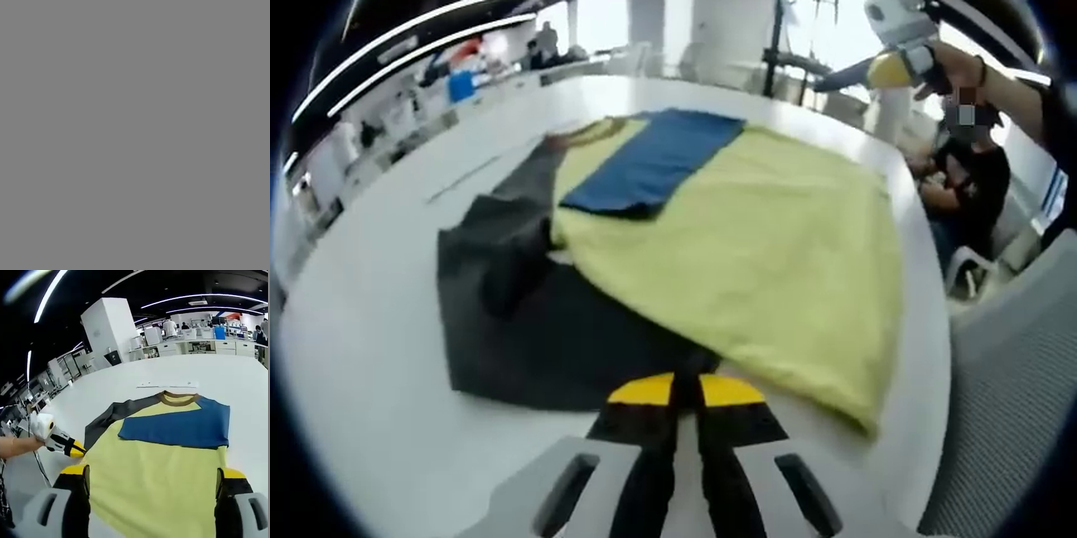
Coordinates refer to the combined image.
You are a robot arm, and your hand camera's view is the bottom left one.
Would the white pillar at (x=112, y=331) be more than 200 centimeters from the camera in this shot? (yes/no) Yes
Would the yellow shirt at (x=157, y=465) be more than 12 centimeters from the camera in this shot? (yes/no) Yes
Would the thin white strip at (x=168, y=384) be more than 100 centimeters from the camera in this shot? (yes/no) No
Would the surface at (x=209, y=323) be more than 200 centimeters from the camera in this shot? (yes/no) Yes
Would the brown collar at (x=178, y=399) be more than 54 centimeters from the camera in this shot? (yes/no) No
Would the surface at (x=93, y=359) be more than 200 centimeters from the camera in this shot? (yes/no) Yes
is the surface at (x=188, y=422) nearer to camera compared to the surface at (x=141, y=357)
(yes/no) Yes
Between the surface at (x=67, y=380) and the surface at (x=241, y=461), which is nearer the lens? The surface at (x=241, y=461)
